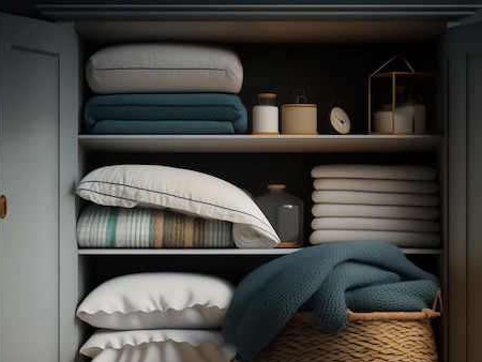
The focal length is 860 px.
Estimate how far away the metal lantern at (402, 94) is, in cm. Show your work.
Opposite edges: (402, 54), (402, 134)
Real span ≈ 31.2 cm
Span in pixels = 134 − 54 = 80 px
Distance = focal length × real span / span in pixels = 860 × 31.2 / 80 = 335.4 cm
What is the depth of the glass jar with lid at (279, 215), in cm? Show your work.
Opposite edges: (269, 184), (302, 246)
Real span ≈ 27.6 cm
Span in pixels = √((302 − 269)² + (246 − 184)²) = 70 px
Distance = focal length × real span / span in pixels = 860 × 27.6 / 70 = 339.1 cm
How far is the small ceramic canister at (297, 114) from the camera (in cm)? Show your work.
Opposite edges: (299, 89), (299, 134)
Real span ≈ 17.7 cm
Span in pixels = 134 − 89 = 45 px
Distance = focal length × real span / span in pixels = 860 × 17.7 / 45 = 338.3 cm
